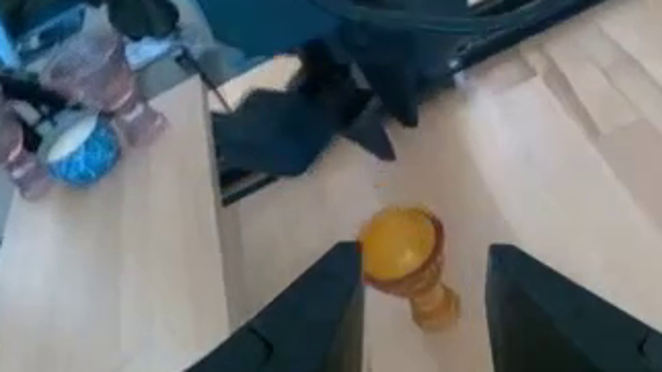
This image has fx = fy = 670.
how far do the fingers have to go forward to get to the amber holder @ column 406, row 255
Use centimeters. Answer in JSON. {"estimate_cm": 31}
